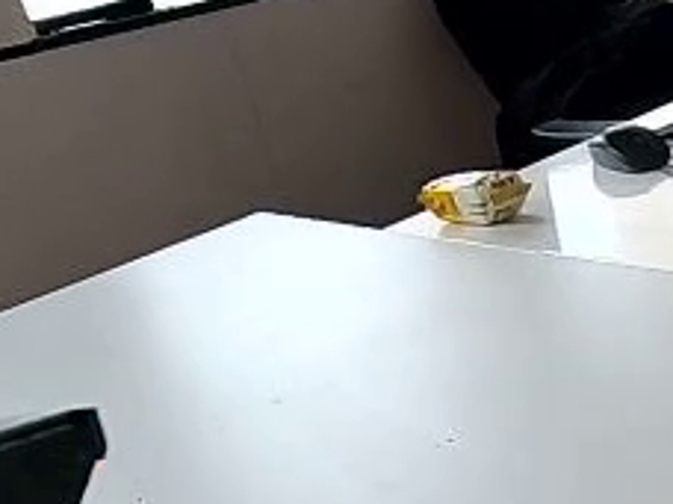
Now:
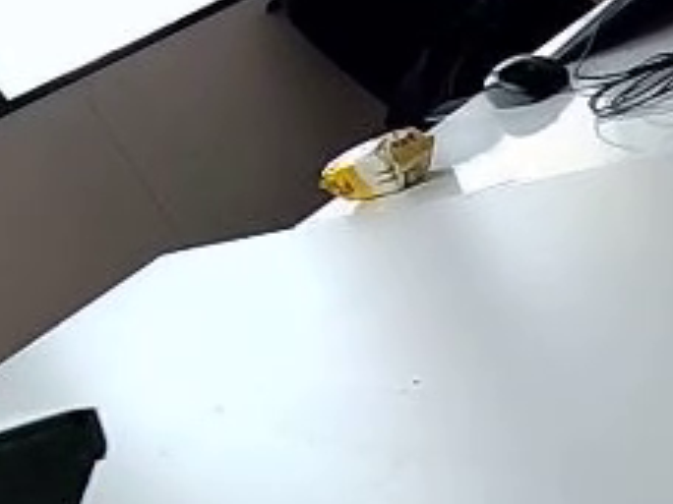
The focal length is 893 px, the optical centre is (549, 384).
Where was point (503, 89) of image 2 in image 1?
[606, 152]
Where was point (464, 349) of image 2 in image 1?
[499, 419]
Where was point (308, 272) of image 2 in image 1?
[385, 281]
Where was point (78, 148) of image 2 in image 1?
[207, 72]
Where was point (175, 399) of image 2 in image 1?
[241, 375]
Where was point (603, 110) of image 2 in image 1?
out of view
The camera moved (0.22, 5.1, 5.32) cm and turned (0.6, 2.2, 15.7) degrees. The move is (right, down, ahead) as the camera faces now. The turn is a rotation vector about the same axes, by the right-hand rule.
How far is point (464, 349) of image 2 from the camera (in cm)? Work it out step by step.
Match in image 1: (499, 419)
Lens distortion: small
Without the rotation = (499, 419) rotated by (-0.6, -2.2, -15.7) degrees = (478, 445)
Parallax in y = 445 − 349 = 96 px
Pixels from centre = 445 − 384 = 61 px
Depth = (focal length × move down − pixels from centre × move ahead) ÷ parallax = (893 × 5.1 − 61 × 5.32) ÷ 96 = (4554.3 − 324.52) ÷ 96 = 4229.78 ÷ 96 = 44.1 cm
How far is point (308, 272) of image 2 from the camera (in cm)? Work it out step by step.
Match in image 1: (385, 281)
Lens distortion: small
Without the rotation = (385, 281) rotated by (-0.6, -2.2, -15.7) degrees = (329, 343)
Parallax in y = 343 − 272 = 71 px
Pixels from centre = 343 − 384 = -41 px
Depth = (focal length × move down − pixels from centre × move ahead) ÷ parallax = (893 × 5.1 − (-41) × 5.32) ÷ 71 = (4554.3 − (-218.12)) ÷ 71 = 4772.42 ÷ 71 = 67.2 cm
